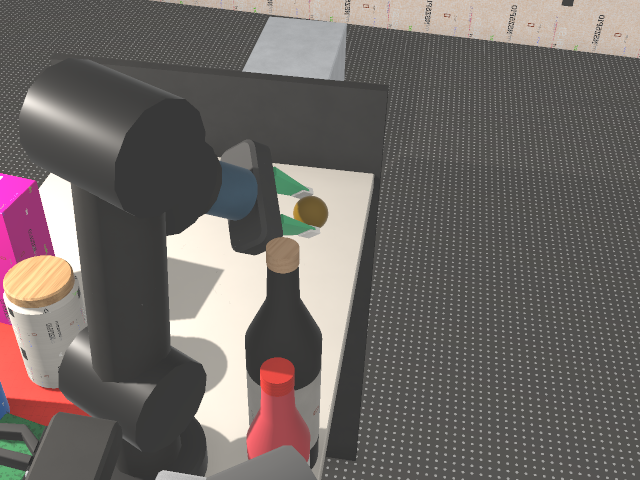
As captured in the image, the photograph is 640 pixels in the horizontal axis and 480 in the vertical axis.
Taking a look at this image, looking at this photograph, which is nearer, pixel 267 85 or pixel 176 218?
pixel 176 218

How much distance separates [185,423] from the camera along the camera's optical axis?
78.9 centimetres

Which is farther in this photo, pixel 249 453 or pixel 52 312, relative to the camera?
pixel 52 312

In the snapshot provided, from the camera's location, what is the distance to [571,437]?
6.231 feet

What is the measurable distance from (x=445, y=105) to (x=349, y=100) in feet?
6.467

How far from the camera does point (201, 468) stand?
0.839 metres

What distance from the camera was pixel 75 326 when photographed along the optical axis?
2.971ft

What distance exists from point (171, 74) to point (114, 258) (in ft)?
2.229

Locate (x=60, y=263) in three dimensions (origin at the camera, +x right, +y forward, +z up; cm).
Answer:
(-29.7, 90.0, -2.7)

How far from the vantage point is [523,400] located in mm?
1984

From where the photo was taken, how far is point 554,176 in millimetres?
2762

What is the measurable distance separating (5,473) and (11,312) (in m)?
0.172

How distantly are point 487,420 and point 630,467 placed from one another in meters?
0.340

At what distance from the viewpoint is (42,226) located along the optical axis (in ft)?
3.223

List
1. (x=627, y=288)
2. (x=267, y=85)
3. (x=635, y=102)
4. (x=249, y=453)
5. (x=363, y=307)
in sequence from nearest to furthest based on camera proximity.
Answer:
(x=249, y=453) < (x=267, y=85) < (x=363, y=307) < (x=627, y=288) < (x=635, y=102)

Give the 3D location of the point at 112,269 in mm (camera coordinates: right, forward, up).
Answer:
(-173, 653, -25)

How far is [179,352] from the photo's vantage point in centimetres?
76.9

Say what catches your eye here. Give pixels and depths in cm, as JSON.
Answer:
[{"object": "ball", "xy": [311, 211], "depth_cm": 93.0}, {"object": "jar", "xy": [44, 313], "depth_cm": 86.5}]
